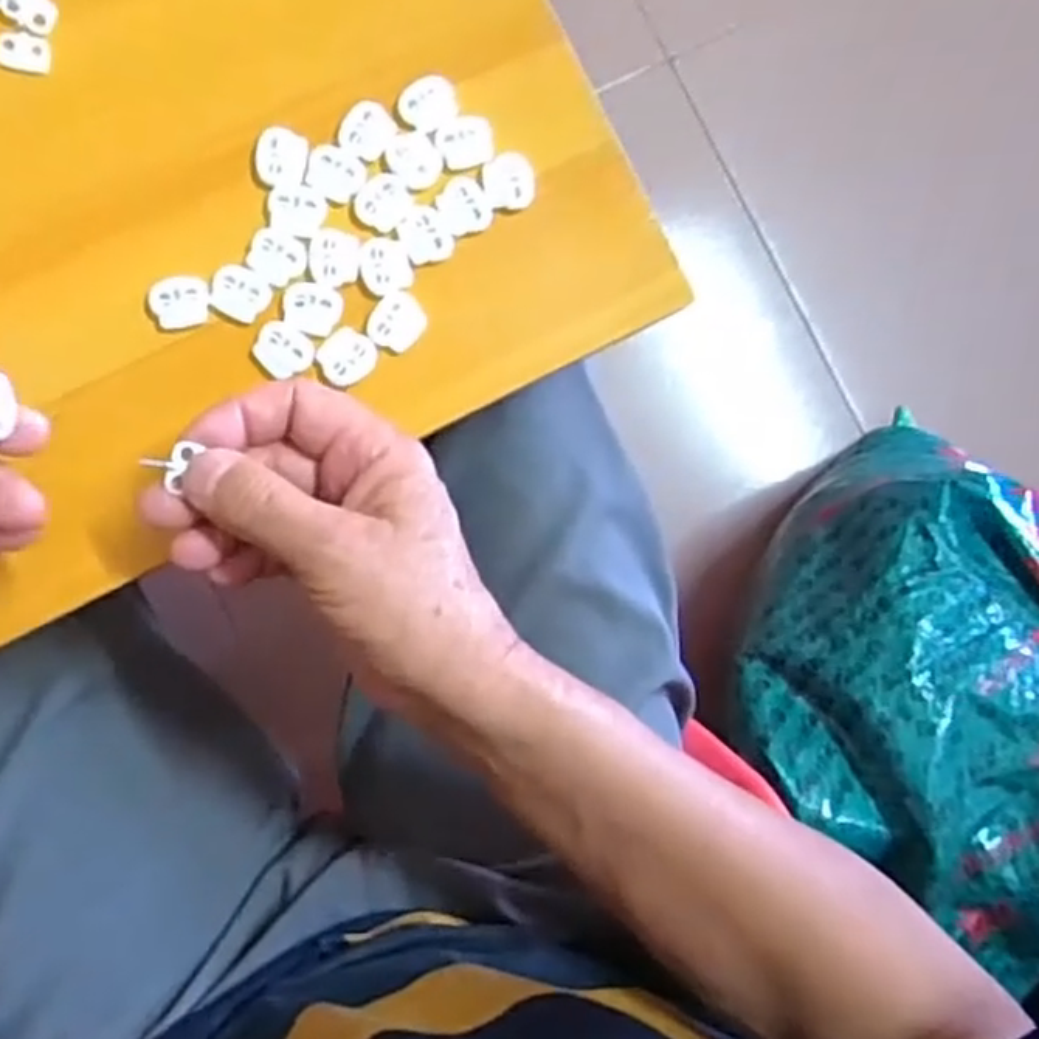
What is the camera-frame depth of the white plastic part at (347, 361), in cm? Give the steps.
Edge pixels: (323, 376), (369, 338)
Physical span parallel to the image plane ≈ 2.4 cm
Span in pixels = √((369 − 323)² + (376 − 338)²) = 60 px
Focal length ≈ 990 px
Depth = focal length × physical span / span in pixels = 990 × 2.4 / 60 = 39.6 cm
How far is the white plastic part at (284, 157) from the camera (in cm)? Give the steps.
Edge pixels: (278, 126), (278, 187)
Physical span parallel to the image plane ≈ 2.4 cm
Span in pixels = 187 − 126 = 61 px
Depth = focal length × physical span / span in pixels = 990 × 2.4 / 61 = 39.0 cm
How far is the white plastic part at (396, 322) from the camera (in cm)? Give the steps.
Edge pixels: (418, 301), (375, 344)
Physical span parallel to the image plane ≈ 2.4 cm
Span in pixels = √((418 − 375)² + (344 − 301)²) = 61 px
Depth = focal length × physical span / span in pixels = 990 × 2.4 / 61 = 39.0 cm
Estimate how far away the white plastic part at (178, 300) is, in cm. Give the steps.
Edge pixels: (146, 303), (209, 303)
Physical span parallel to the image plane ≈ 2.5 cm
Span in pixels = 209 − 146 = 63 px
Depth = focal length × physical span / span in pixels = 990 × 2.5 / 63 = 39.3 cm
